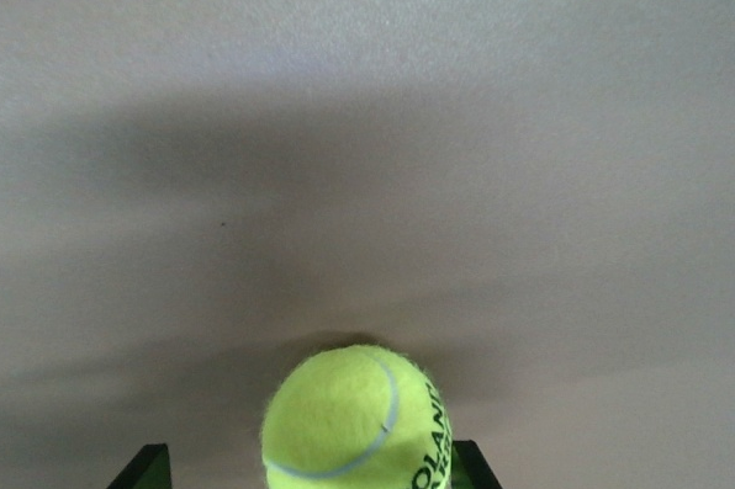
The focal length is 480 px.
The in-plane displacement between the gripper axis and the ball at (x=358, y=435) amounts to 0.015 meters right and 0.012 meters up.
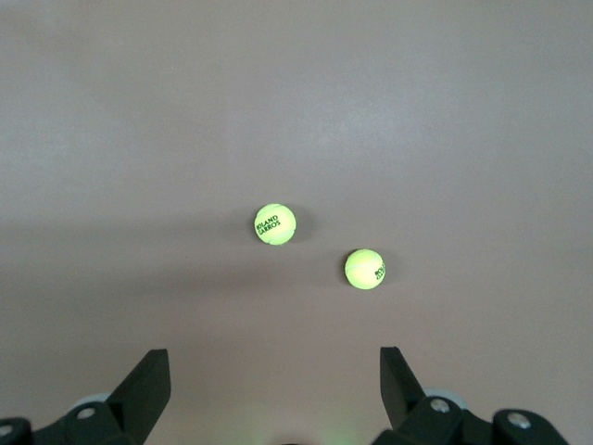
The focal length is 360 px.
The in-plane displacement between the gripper axis and the ball at (x=274, y=220) amounts to 0.024 meters left and 0.016 meters up.
